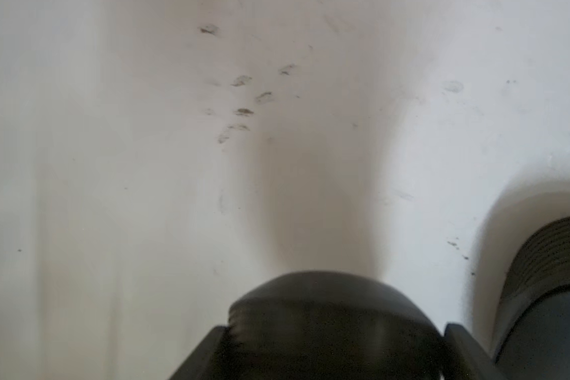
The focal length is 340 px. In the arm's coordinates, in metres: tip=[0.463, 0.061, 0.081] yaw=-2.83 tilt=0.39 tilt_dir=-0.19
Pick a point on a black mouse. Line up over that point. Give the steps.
Black mouse: at (328, 307)
Spot straight below the gripper: (333, 348)
Error right in the picture ≈ 0.003 m
Error up in the picture ≈ 0.022 m
Picture right, in the arm's axes = (cos(yaw), sin(yaw)) = (cos(-2.83), sin(-2.83)) = (-0.952, -0.307)
Picture up, in the arm's axes = (-sin(yaw), cos(yaw)) = (0.307, -0.952)
Move = error right × picture right + error up × picture up = 0.003 × (-0.952, -0.307) + 0.022 × (0.307, -0.952) = (0.004, -0.022) m
New position = tip + move = (0.463, 0.061) + (0.004, -0.022) = (0.467, 0.039) m
Distance to move = √(0.004² + (-0.022)²) = 0.022 m
Already lined up (within 0.02 m)? 0.022 ≥ 0.02, so no
